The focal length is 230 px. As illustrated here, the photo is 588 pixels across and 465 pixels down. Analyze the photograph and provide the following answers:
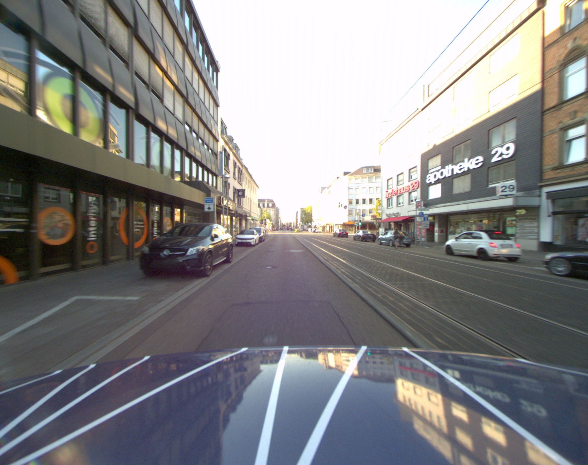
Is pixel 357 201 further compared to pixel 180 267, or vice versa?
pixel 357 201

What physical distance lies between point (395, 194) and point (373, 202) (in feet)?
100

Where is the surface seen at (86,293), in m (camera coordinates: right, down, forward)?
(-5.15, 1.52, 5.55)

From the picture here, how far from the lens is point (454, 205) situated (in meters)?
20.9

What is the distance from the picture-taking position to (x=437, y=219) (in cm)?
2575

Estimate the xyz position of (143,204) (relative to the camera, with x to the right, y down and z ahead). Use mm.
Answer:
(-7403, -1363, 11069)

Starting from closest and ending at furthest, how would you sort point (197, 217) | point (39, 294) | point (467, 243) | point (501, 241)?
1. point (39, 294)
2. point (501, 241)
3. point (467, 243)
4. point (197, 217)

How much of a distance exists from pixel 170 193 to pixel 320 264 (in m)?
7.46

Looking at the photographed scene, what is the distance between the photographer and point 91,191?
26.3 feet

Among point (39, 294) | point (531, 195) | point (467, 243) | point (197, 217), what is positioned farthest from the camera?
point (197, 217)

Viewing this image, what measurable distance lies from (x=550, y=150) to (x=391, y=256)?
41.0ft

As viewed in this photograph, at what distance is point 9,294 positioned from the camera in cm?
535

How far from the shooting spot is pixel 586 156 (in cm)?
1319

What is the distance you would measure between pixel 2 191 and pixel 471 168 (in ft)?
94.3

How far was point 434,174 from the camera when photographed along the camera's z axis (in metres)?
25.9

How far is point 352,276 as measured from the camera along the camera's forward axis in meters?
7.59

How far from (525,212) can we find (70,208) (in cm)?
2531

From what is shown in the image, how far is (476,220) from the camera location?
2099 centimetres

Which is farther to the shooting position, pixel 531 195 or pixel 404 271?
pixel 531 195

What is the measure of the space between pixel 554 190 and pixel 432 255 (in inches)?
332

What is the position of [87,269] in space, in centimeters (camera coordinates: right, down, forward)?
(-759, 134, 822)

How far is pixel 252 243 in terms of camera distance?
1912 centimetres

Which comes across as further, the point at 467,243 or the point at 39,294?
the point at 467,243
